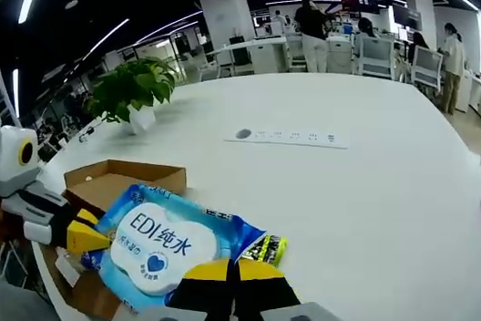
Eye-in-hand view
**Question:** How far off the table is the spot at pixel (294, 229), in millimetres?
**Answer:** approx. 0 mm

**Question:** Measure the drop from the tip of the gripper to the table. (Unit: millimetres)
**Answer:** approx. 117 mm

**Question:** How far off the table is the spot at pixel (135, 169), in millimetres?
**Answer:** approx. 37 mm

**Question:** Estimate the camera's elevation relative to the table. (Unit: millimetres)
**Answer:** approx. 243 mm

